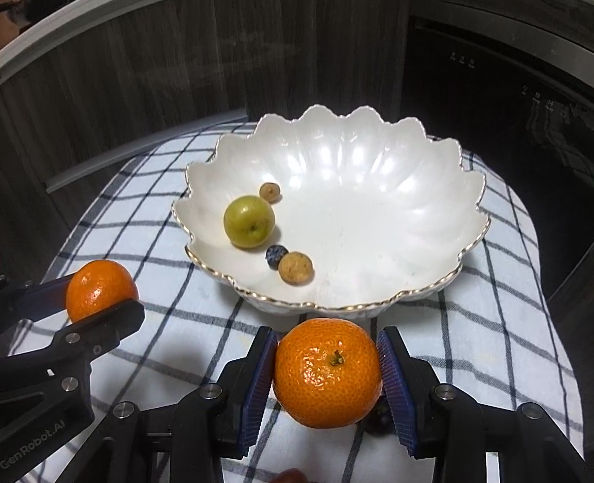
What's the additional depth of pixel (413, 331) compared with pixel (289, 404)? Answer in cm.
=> 11.7 cm
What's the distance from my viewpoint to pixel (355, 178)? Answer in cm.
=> 34.9 cm
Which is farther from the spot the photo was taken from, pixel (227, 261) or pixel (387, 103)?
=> pixel (387, 103)
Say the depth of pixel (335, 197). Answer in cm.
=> 33.0 cm
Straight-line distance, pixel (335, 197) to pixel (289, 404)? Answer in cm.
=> 25.8 cm
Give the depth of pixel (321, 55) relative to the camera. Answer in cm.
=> 61.9 cm
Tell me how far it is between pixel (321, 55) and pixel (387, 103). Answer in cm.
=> 24.3 cm
